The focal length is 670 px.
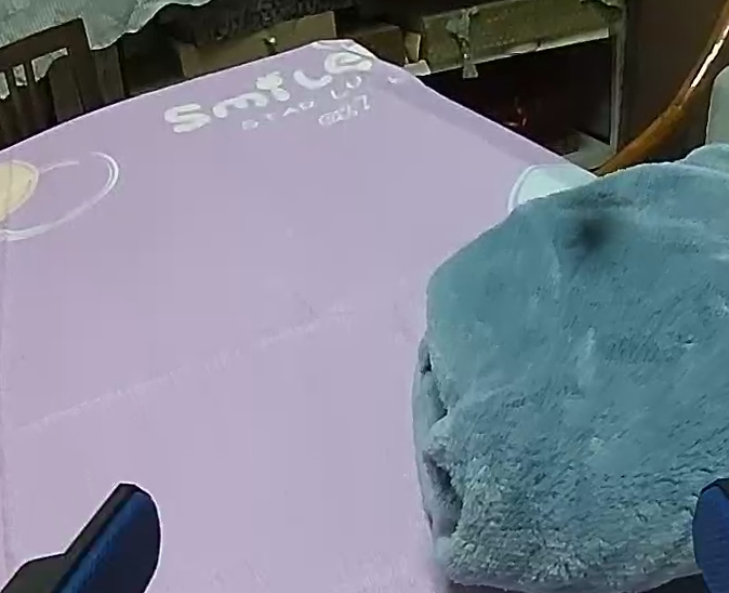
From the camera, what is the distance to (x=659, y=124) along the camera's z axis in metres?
0.735

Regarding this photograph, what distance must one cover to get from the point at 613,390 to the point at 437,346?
0.070 metres

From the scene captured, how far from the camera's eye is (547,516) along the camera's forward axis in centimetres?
17.0

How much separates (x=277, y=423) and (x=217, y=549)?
0.250ft

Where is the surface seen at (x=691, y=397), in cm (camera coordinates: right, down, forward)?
(10.3, 3.2, 19.1)

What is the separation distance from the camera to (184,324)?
405 millimetres

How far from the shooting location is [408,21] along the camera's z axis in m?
1.405

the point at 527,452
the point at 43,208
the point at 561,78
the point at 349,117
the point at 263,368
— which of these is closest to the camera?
the point at 527,452

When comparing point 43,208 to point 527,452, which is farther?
point 43,208

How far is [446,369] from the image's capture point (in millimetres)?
241

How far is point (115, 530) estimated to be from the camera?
9.9 centimetres

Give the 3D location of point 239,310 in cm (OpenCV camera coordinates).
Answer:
(-7.8, 0.8, 40.8)

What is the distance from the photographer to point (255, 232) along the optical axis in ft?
1.590

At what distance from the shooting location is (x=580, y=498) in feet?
0.562

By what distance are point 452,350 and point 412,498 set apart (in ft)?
0.245

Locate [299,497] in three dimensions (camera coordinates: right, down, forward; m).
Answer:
(-0.030, 0.089, 0.285)

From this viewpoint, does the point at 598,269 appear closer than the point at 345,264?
Yes

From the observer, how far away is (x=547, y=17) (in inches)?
58.12

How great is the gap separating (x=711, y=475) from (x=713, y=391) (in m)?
0.035

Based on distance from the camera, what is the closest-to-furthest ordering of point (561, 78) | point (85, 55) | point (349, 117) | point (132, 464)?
point (132, 464) < point (349, 117) < point (85, 55) < point (561, 78)

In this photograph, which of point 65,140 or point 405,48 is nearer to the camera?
point 65,140

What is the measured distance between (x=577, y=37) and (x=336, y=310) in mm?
1423

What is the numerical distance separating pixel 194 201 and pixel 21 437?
0.264 m
